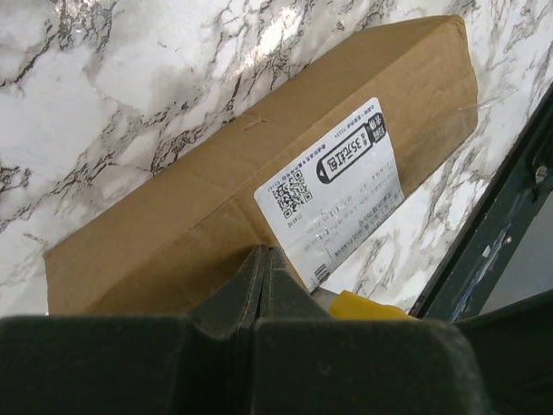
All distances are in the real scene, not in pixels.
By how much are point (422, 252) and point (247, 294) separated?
0.314 meters

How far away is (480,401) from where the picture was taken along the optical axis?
0.096 ft

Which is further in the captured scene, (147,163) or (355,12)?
(355,12)

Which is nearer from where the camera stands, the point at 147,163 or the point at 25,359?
the point at 25,359

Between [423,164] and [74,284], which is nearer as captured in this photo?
[74,284]

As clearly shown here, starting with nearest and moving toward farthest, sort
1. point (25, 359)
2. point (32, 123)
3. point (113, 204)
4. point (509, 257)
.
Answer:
point (25, 359), point (32, 123), point (113, 204), point (509, 257)

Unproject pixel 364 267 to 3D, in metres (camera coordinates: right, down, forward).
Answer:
(0.078, 0.053, 0.312)

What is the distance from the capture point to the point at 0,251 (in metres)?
0.158

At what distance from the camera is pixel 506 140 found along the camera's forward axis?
1.319ft

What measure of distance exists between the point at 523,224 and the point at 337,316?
46.6cm

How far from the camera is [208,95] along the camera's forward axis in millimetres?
193

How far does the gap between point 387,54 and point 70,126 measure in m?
0.151

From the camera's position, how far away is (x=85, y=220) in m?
0.175

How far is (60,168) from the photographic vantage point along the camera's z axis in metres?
0.163

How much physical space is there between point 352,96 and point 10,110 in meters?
0.142

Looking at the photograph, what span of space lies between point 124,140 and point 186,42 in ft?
0.192

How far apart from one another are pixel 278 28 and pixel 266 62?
0.067 feet

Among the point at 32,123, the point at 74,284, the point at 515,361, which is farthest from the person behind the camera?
the point at 32,123

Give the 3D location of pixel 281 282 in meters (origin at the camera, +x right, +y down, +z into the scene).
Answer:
(0.001, 0.021, 0.101)

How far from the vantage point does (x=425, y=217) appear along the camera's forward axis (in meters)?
0.347

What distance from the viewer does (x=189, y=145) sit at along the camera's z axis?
0.194 metres

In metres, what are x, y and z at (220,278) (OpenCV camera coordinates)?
(-0.022, 0.028, 0.138)

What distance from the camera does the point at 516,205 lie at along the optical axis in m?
0.462
